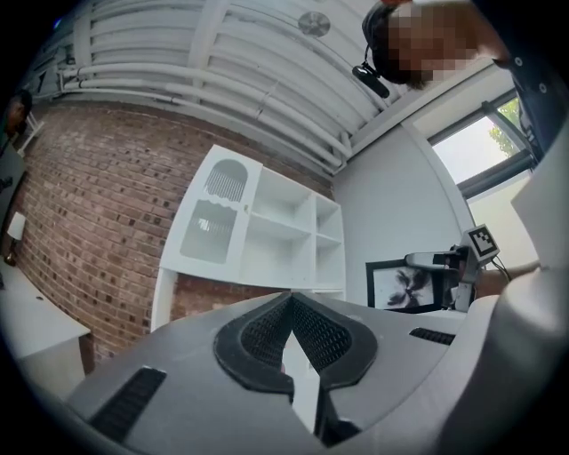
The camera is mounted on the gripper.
Compute the depth of the shelf @ (271, 238) in camera coordinates. (in millimeters) Answer in a sentence.
The distance from the camera to the shelf @ (271, 238) is 932mm.
Can you tell me whether point (353, 185) or point (324, 347) is closer to the camera? Answer in a sentence.
For point (353, 185) versus point (324, 347), closer to the camera is point (324, 347).
what depth is point (315, 190) at
(in millimeters) Answer in a sentence.
Point (315, 190) sits 1462mm from the camera.
How much farther off is point (215, 298) than point (322, 315)? (in millimeters) Answer in a sentence.
Compared with point (322, 315), point (215, 298) is farther from the lens by 620mm.
